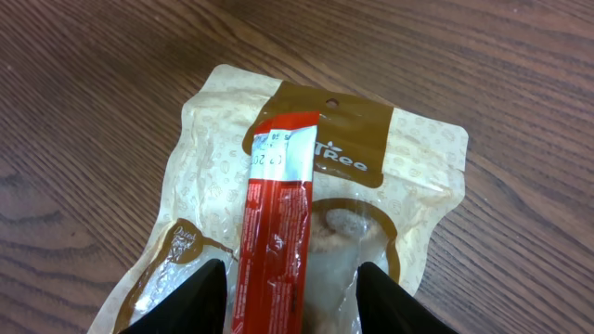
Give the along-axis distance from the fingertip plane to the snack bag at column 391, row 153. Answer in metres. Approximately 0.074 metres.
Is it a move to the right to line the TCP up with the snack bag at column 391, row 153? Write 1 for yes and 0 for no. 1
